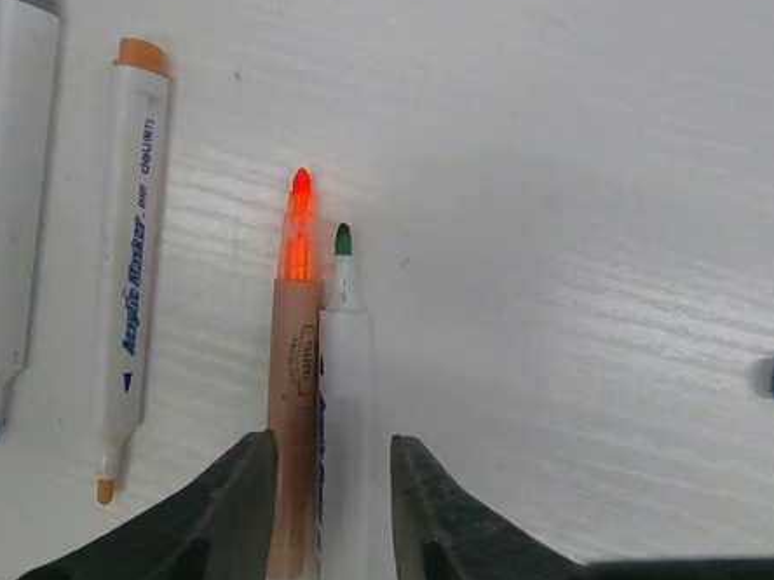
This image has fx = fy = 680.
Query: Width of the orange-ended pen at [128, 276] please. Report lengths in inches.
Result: 0.5 inches
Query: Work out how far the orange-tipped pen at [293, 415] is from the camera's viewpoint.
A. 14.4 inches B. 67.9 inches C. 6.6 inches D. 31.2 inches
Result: C
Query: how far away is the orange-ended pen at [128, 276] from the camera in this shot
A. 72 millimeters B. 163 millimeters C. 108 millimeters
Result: B
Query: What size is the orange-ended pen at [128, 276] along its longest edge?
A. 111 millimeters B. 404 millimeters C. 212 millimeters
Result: A
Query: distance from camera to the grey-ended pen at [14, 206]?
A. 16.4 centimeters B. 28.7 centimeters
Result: A
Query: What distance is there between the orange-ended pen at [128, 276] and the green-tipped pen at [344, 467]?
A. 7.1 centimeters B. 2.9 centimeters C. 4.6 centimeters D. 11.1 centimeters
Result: A
